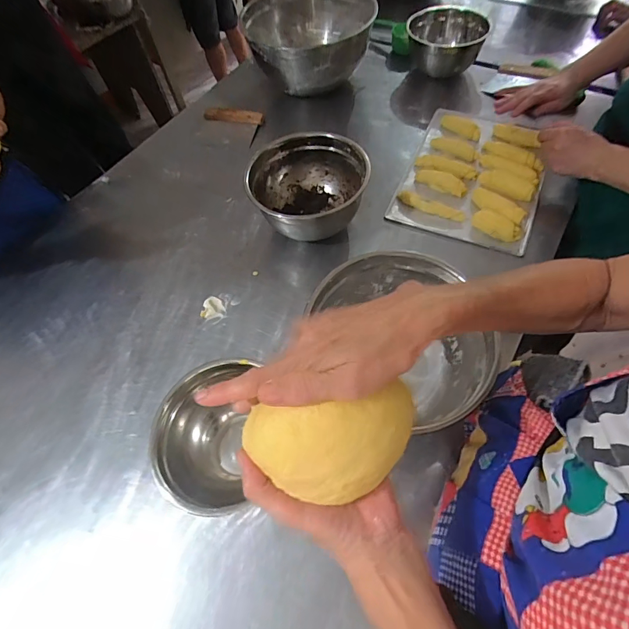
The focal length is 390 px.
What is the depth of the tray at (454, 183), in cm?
77.4
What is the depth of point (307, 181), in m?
0.64
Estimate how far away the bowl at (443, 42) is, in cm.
91.3
